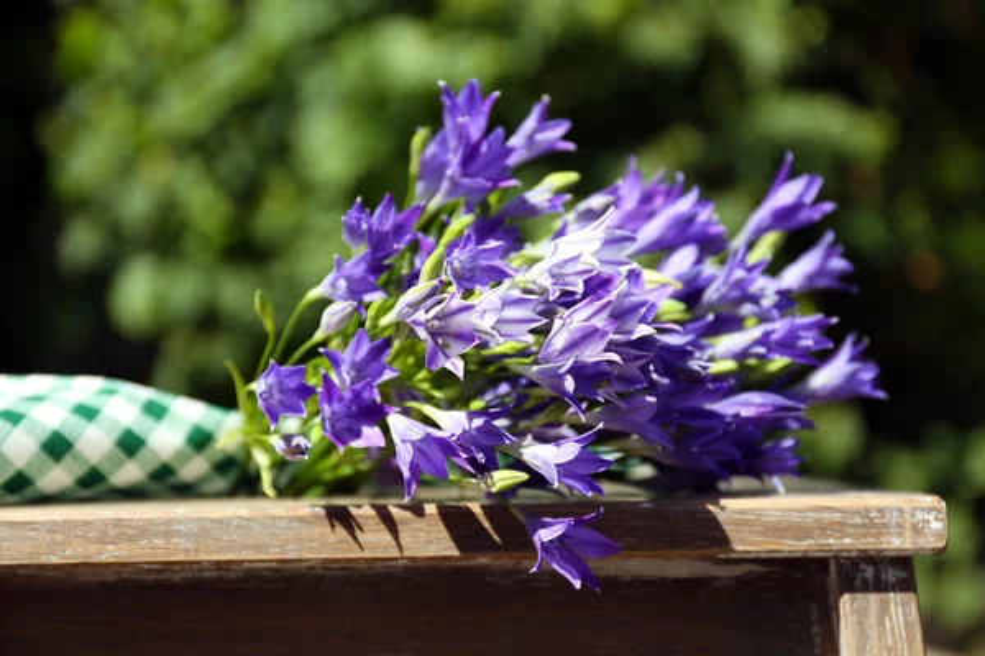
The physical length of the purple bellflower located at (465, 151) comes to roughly 4 centimeters.
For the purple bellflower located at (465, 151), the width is 3 centimeters.
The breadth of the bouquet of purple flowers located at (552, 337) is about 22 centimeters.
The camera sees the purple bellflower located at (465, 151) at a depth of 57 centimeters.
